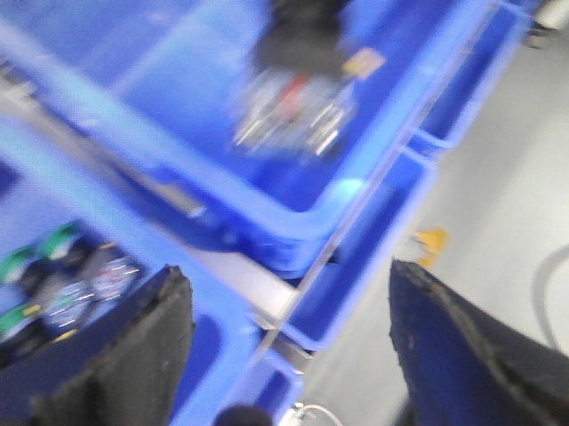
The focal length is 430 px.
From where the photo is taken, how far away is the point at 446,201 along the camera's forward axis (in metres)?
1.265

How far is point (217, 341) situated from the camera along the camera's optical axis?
0.217 meters

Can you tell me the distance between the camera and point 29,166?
0.795 ft

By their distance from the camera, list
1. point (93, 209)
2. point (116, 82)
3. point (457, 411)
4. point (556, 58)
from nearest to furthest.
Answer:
point (457, 411), point (93, 209), point (116, 82), point (556, 58)

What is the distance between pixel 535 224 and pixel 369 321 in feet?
1.820

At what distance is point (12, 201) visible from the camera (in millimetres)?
399

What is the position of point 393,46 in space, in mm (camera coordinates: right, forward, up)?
(122, 493, 165)

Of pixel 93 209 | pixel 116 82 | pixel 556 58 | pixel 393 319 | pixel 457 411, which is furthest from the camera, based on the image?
pixel 556 58

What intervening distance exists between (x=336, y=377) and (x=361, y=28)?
0.826m

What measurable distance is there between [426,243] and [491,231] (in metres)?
0.183

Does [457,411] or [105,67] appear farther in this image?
[105,67]

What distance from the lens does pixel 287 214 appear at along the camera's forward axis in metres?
0.238

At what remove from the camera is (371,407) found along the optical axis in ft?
3.310

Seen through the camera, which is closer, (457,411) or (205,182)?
(457,411)

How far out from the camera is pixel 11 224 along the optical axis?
1.285 feet

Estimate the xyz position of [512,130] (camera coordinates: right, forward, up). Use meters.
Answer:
(0.696, 1.347, 0.194)

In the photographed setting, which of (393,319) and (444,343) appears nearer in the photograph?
(444,343)

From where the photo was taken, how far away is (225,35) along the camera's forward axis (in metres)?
0.483

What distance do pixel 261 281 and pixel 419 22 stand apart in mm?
348

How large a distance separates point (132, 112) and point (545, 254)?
4.049 ft

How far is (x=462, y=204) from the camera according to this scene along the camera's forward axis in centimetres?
125.7

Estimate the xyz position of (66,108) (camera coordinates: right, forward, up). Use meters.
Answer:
(-0.143, 0.287, 0.055)

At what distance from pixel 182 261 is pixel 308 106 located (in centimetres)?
10.5
